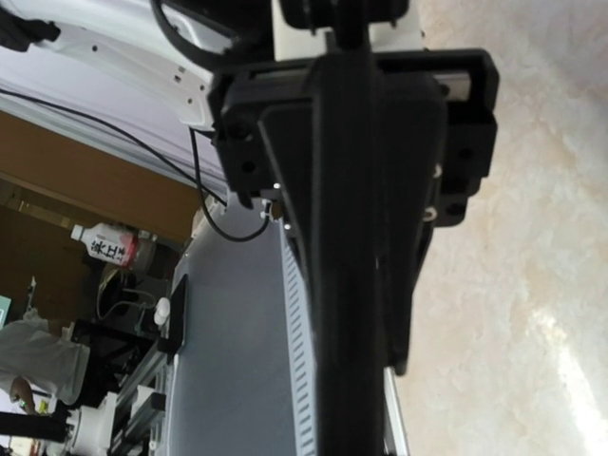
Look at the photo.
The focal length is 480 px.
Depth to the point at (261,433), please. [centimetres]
46.9 cm.
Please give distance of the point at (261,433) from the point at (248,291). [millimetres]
204 mm.
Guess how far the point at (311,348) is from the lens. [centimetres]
44.6 cm.
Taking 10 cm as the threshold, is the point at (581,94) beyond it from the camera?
Yes.
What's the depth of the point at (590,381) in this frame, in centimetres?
21.3 cm.
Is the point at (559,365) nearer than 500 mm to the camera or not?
Yes.
